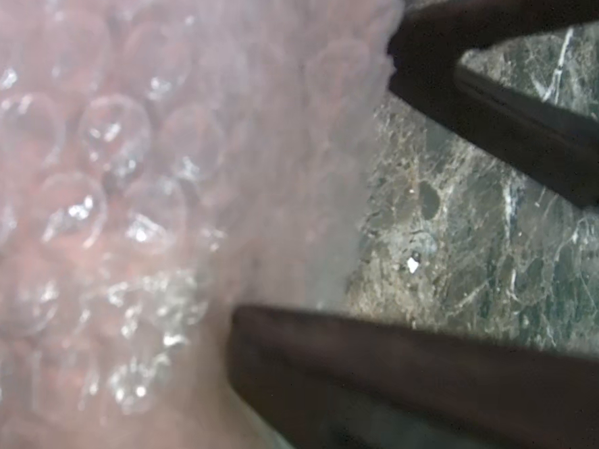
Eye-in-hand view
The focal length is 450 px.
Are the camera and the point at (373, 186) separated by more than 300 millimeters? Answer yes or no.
No.
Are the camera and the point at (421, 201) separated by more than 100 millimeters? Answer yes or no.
Yes.
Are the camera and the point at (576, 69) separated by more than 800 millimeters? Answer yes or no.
No.
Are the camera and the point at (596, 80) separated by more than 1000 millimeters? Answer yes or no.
No.
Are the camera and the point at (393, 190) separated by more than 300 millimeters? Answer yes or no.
No.
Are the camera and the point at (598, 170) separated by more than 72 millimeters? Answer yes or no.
Yes.
